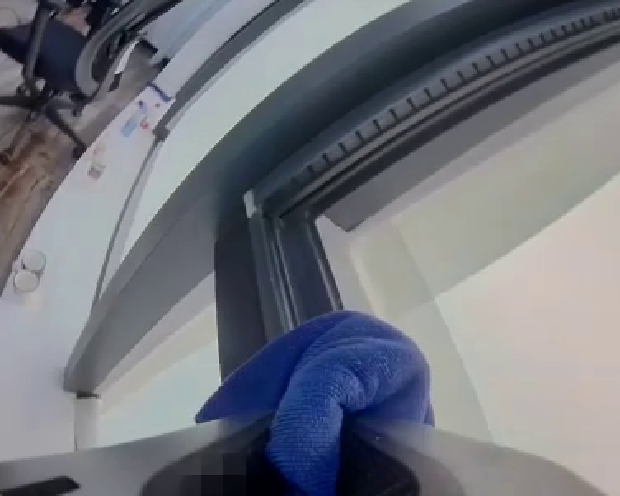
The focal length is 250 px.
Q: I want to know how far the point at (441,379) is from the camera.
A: 13.9 centimetres from the camera.
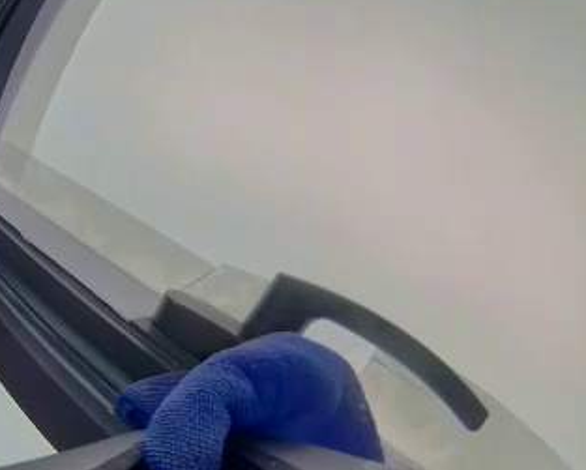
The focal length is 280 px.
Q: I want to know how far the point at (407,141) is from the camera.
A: 17.4 centimetres from the camera.
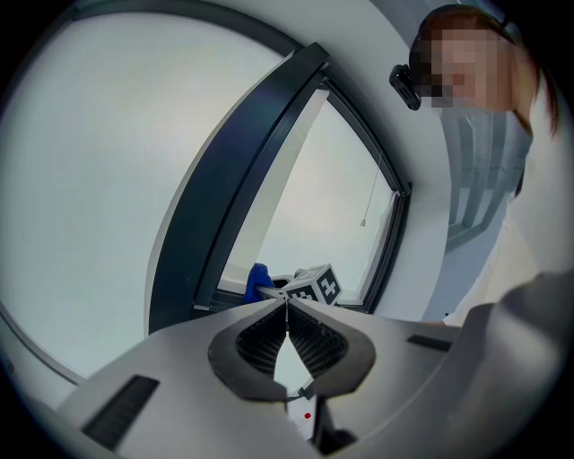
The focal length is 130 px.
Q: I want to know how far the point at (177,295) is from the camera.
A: 18.4 centimetres from the camera.
